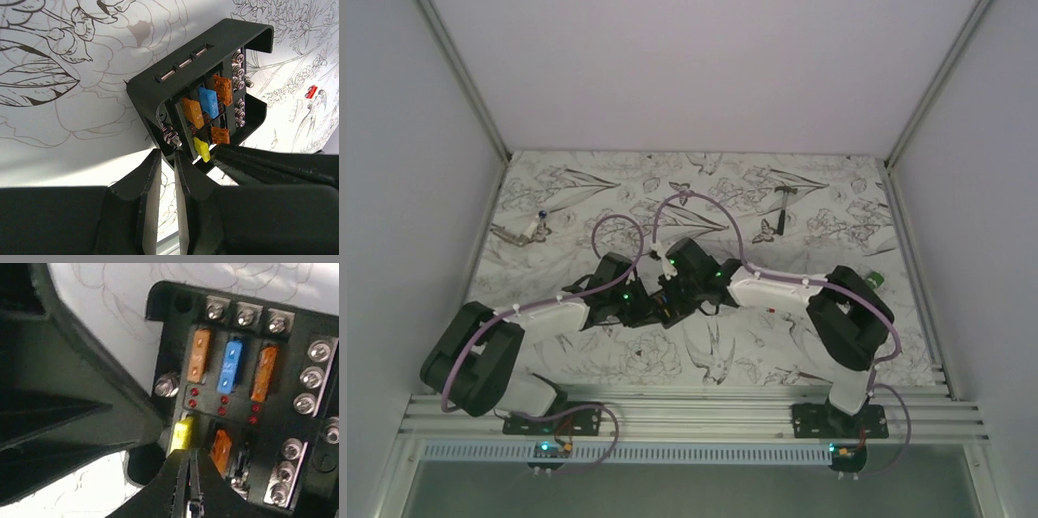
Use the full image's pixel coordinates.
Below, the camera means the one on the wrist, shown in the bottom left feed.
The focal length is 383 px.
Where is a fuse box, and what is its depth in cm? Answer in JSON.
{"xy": [268, 399], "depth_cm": 14.5}
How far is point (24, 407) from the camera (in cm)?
11.7
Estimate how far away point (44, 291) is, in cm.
8.8
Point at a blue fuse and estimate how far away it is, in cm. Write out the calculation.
Position in the image: (233, 363)
Edges: (223, 393), (236, 339)
Size in pixels = √((236 - 223)² + (393 - 339)²) = 56 px
Physical size ≈ 2.0 cm
Distance = focal length × physical size / size in pixels = 383 × 2.0 / 56 = 13.7 cm
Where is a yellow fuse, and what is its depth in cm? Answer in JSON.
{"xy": [183, 434], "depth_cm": 15.2}
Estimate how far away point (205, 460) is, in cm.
12.5
